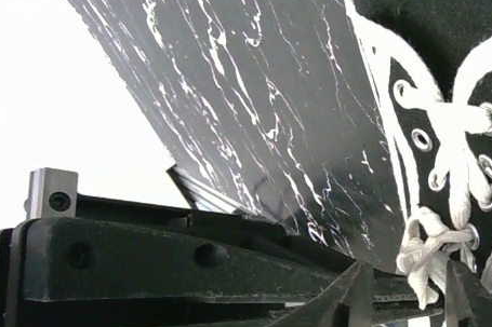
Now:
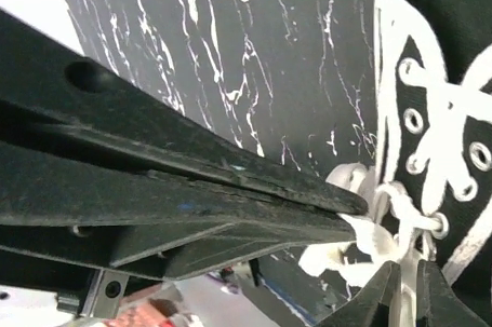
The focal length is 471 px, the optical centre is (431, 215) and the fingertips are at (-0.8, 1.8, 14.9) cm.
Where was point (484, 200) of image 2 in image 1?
out of view
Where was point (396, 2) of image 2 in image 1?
[371, 28]
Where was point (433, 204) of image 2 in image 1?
[461, 217]
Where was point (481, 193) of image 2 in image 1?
out of view
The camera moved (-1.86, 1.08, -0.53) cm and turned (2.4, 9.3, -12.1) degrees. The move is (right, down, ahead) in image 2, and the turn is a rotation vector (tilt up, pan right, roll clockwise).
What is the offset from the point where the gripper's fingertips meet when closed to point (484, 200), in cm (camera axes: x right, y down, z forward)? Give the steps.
Same point in image 1: out of view, so can't triangulate
Estimated depth ≈ 13.9 cm
Right of the camera = (x − centre x) × depth ÷ focal length = (484 − 431) × 13.9 ÷ 471 = 1.6 cm
Down from the camera = (y − centre y) × depth ÷ focal length = (200 − 215) × 13.9 ÷ 471 = -0.4 cm
Offset = (right, down, depth) − fingertips = (1.6, -0.4, 13.9) − (-0.8, 1.8, 14.9) = (2.4, -2.2, -1.0) cm
Between the fingers? no
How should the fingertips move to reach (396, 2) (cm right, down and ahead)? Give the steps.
Same point in image 1: (371, 28)
Lens distortion: small
With the camera's turn undone = (371, 28) rotated by (-2.4, -9.3, 12.1) degrees = (333, 29)
Shift in x = 333 − 396 = -63 px
Pixels from centre = 333 − 431 = -98 px
Depth = (focal length × move right − pixels from centre × move ahead) ÷ shift = (471 × (-1.86) − (-98) × (-0.53)) ÷ (-63) = (-876.06 − 51.94) ÷ (-63) = -928 ÷ (-63) = 14.7 cm
Right of the camera = (x − centre x) × depth ÷ focal length = (396 − 431) × 14.7 ÷ 471 = -1.1 cm
Down from the camera = (y − centre y) × depth ÷ focal length = (2 − 215) × 14.7 ÷ 471 = -6.6 cm
Offset = (right, down, depth) − fingertips = (-1.1, -6.6, 14.7) − (-0.8, 1.8, 14.9) = (-0.3, -8.4, -0.2) cm
Between the fingers? no
